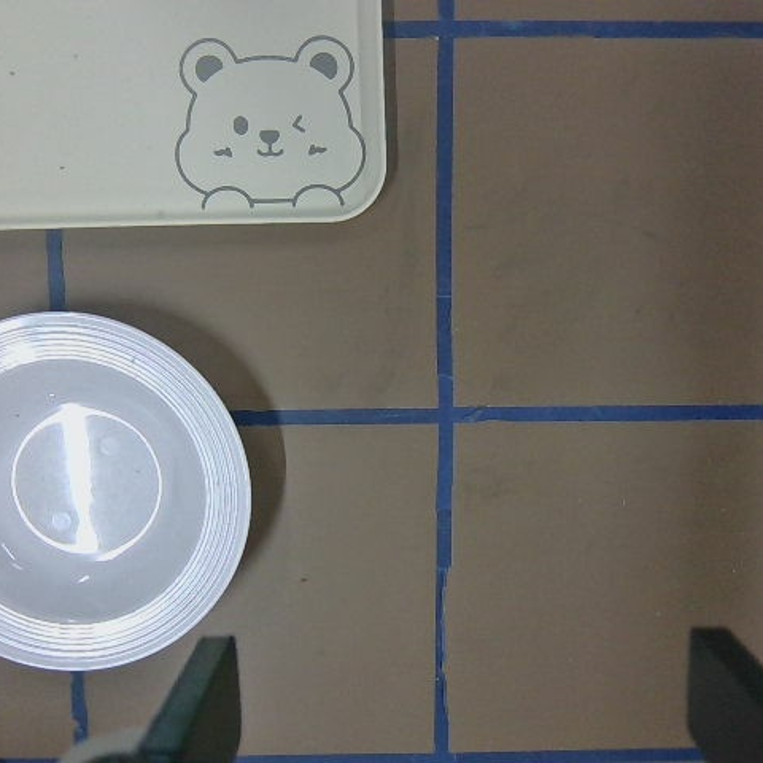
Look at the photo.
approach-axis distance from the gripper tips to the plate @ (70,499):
0.309 m
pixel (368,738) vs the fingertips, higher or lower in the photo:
lower
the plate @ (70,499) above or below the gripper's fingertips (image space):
above
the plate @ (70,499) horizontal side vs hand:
left
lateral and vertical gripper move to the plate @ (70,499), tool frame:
0.226 m left, then 0.053 m down
